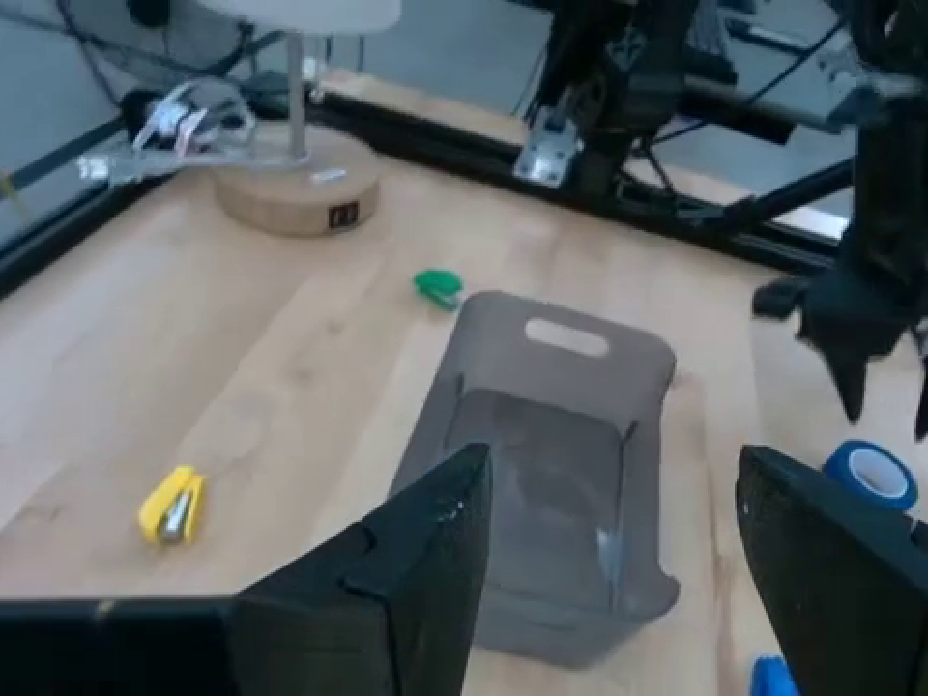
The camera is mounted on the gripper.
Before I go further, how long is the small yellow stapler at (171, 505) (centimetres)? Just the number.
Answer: 3.8
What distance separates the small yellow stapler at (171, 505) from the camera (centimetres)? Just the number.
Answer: 32.0
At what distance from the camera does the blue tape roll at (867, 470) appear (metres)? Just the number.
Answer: 0.448
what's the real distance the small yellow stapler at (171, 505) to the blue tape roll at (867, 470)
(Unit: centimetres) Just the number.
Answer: 44.2
